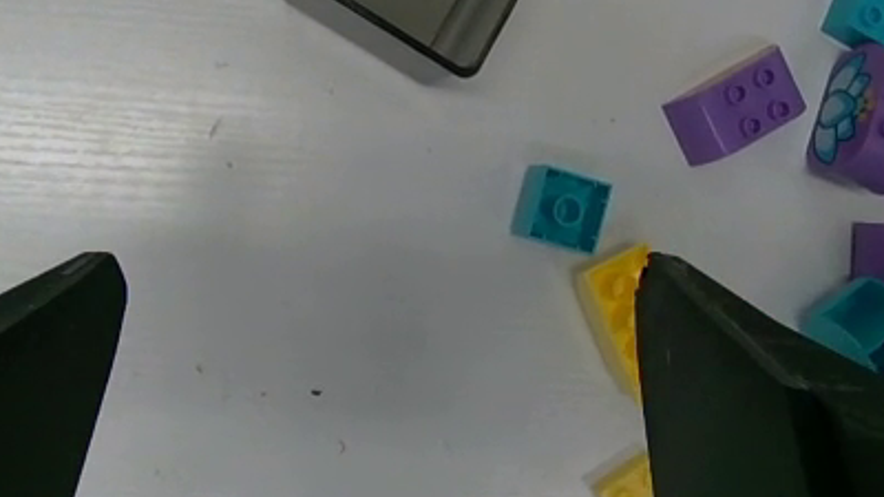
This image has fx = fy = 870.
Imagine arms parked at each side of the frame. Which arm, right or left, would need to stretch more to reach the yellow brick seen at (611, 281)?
left
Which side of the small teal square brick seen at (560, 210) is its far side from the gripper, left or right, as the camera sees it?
right
